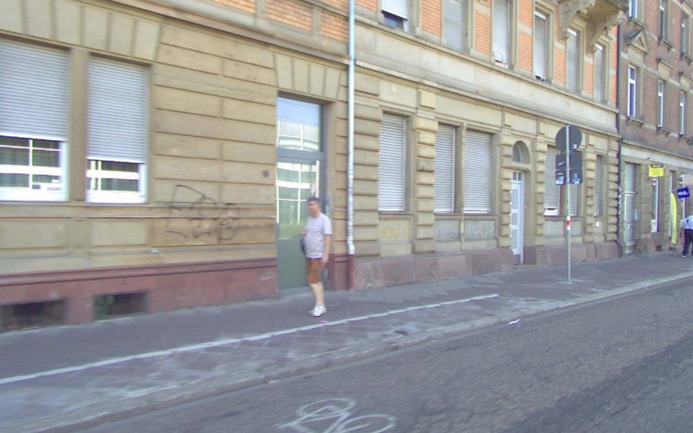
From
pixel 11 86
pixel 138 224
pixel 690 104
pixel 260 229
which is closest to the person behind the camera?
pixel 11 86

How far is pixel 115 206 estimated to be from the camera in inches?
264

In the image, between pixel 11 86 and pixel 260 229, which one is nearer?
pixel 11 86

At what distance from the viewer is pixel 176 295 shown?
285 inches

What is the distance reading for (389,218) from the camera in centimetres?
1064

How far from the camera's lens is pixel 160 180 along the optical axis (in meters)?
7.15

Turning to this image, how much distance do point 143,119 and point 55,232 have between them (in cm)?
192

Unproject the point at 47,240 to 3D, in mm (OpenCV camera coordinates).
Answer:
(-3642, 280, 6124)

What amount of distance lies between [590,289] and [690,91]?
1873 centimetres

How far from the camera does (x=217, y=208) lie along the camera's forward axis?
778 cm

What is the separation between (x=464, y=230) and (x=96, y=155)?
8.41 meters

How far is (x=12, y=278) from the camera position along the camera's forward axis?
230 inches

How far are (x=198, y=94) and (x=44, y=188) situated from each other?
2.43 meters

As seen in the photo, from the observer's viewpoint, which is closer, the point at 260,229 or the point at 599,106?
the point at 260,229

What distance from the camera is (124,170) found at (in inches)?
295

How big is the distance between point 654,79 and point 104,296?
71.3 feet

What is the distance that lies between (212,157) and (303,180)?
2316mm

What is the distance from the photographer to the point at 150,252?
7033 mm

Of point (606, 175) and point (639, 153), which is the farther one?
point (639, 153)

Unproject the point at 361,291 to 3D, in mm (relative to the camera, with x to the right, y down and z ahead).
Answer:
(250, 1291, 9405)

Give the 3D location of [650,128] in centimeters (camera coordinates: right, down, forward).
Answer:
(1157, -325, 2091)

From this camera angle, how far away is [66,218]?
630 cm

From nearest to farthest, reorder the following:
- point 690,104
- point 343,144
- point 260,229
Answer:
point 260,229 < point 343,144 < point 690,104
